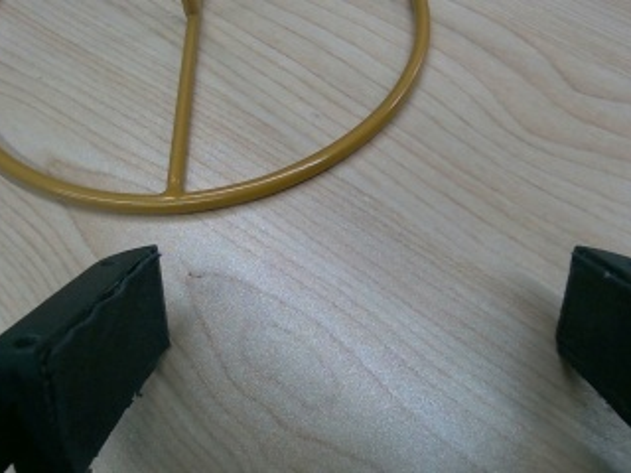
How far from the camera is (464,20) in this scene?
14.9cm

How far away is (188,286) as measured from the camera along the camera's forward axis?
0.346 ft

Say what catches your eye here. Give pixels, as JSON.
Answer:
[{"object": "base ring", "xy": [194, 198]}]

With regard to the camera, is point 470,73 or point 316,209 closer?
point 316,209

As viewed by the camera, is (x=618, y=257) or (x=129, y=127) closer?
(x=618, y=257)

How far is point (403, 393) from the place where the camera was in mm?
92

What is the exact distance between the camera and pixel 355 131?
123mm

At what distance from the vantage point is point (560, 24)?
0.147 meters

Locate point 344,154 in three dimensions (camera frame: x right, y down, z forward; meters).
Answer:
(0.008, -0.023, 0.121)

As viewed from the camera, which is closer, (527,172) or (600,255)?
(600,255)

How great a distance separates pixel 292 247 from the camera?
11.0 cm

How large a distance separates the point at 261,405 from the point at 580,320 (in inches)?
2.59

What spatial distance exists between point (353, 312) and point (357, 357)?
1.1 cm

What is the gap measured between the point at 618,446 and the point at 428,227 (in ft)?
0.201

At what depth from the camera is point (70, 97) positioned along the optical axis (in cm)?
13.6

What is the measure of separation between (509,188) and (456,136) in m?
0.022

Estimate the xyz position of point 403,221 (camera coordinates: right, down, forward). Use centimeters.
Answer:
(2.3, -0.4, 11.2)

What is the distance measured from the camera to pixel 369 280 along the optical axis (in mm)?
105
